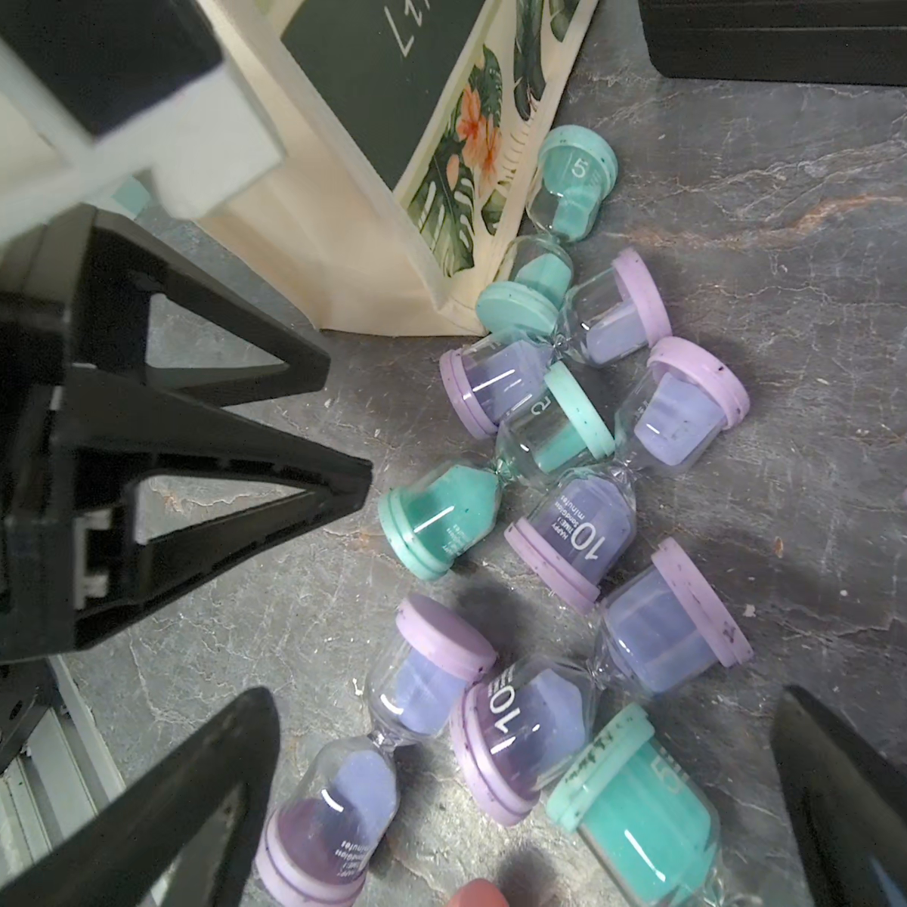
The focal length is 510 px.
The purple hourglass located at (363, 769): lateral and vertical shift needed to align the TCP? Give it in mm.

left by 64, then down by 105

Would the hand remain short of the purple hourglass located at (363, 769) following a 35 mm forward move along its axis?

Yes

